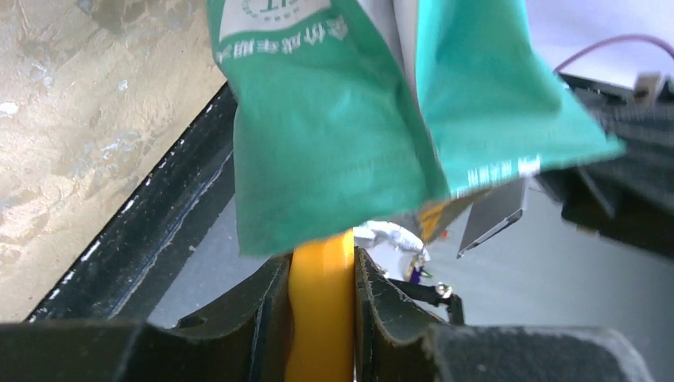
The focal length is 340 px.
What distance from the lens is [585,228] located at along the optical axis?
0.165m

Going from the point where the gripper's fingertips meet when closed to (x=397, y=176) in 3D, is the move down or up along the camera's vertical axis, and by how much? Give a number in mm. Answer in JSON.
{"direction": "up", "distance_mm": 30}

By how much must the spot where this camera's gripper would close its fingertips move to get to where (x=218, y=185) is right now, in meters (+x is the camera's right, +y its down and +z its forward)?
(-0.130, -0.033, 0.233)

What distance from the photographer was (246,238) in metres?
0.123

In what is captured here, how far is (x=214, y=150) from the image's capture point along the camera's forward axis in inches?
14.05

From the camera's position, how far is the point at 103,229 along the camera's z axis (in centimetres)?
27.5

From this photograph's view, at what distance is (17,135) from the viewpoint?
201 millimetres

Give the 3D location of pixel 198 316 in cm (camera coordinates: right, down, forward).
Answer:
(-3.2, 2.7, 7.5)

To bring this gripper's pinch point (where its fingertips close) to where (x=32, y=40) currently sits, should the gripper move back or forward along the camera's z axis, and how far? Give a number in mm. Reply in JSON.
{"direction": "forward", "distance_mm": 44}

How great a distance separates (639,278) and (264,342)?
3.668 m

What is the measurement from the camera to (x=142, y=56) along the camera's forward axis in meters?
0.254

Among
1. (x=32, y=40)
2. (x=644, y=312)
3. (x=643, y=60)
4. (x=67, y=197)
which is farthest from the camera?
(x=644, y=312)

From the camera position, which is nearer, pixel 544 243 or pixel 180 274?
pixel 180 274

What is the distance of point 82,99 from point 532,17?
0.620m

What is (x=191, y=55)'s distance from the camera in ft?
0.968

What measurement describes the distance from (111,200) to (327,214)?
0.241 metres

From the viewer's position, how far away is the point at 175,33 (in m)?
0.273

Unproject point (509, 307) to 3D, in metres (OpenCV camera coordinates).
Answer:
(1.361, 0.926, 2.768)

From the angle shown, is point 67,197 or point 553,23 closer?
point 67,197

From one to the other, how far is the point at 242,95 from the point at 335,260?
6.6cm

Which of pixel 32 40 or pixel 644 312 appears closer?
pixel 32 40

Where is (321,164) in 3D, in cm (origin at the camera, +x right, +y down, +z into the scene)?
(-0.7, -1.0, 11.3)

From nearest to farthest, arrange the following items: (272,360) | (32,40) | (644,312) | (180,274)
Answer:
(272,360) → (32,40) → (180,274) → (644,312)

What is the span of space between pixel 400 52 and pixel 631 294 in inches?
140.27

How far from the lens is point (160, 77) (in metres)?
0.275

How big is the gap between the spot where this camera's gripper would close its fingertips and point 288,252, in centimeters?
2.8

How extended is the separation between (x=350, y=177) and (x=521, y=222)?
11.056 ft
